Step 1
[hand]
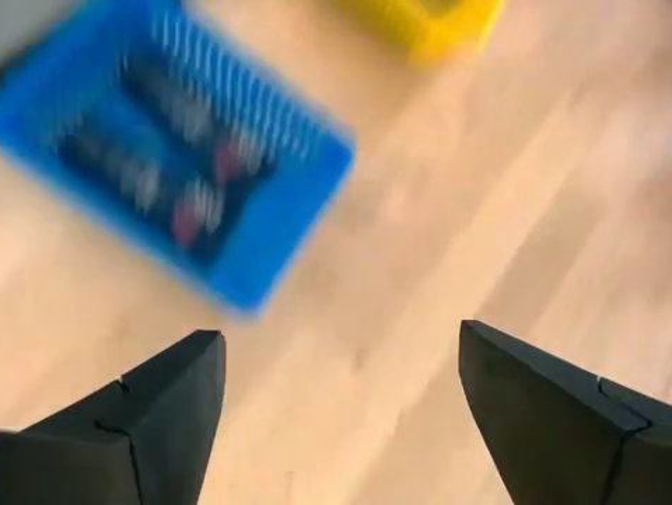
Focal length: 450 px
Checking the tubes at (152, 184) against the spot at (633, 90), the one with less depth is the tubes at (152, 184).
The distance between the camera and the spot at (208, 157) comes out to 10.5 in.
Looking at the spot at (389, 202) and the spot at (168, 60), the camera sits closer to the spot at (168, 60).
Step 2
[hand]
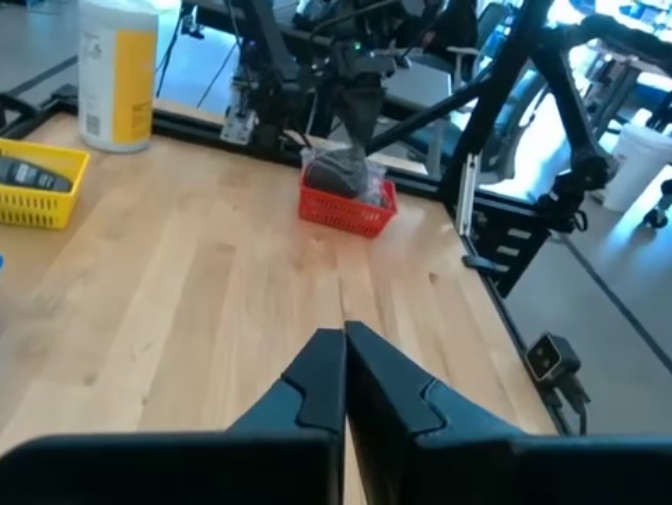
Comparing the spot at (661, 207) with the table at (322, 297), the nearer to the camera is the table at (322, 297).
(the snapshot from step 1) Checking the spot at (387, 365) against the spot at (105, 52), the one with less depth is the spot at (105, 52).
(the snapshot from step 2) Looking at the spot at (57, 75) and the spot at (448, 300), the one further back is the spot at (57, 75).
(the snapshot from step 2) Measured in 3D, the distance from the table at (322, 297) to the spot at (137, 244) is 9.2 in.
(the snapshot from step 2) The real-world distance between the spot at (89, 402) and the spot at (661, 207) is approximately 185.4 in.
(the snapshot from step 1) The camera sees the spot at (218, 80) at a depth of 9.9 in.
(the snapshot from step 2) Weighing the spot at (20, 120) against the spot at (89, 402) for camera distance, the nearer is the spot at (89, 402).
